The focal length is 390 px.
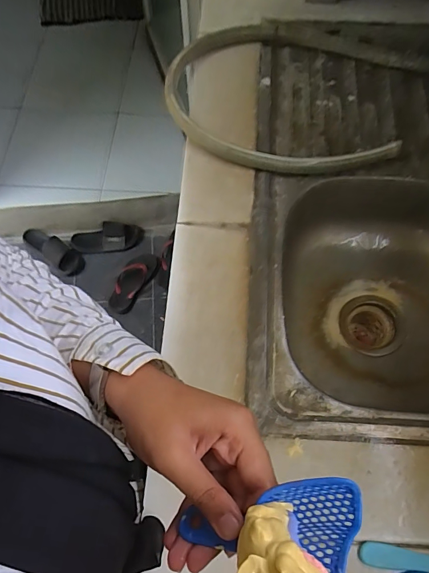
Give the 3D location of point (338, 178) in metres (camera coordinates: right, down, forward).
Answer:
(0.180, -0.135, 0.620)

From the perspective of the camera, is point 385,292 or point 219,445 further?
point 385,292

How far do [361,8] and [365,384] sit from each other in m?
0.64

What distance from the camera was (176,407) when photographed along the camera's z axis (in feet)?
0.69

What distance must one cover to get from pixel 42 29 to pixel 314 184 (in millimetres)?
1867

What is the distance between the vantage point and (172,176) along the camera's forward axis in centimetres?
188.6

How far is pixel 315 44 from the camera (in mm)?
745

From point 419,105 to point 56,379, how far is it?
68.0 centimetres

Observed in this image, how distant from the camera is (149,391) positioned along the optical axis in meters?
0.22

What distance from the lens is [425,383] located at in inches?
21.33

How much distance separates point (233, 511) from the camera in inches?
7.06

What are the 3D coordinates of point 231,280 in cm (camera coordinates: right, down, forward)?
(2.5, 0.5, 52.7)

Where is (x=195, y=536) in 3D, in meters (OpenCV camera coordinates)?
(-0.011, 0.138, 0.184)

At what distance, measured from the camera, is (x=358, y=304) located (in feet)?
2.07

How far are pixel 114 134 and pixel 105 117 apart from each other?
0.224 feet

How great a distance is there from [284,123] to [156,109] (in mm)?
1160

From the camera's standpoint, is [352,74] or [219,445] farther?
[352,74]

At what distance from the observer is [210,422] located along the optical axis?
8.05 inches

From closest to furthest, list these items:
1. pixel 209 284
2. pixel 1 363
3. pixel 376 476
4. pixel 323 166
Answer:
pixel 1 363 → pixel 376 476 → pixel 209 284 → pixel 323 166

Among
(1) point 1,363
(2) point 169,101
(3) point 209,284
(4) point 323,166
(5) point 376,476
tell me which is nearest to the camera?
(1) point 1,363

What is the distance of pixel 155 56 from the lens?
180.2 cm

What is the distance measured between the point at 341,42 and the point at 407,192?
26.8 centimetres

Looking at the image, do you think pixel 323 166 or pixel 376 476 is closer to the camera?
pixel 376 476
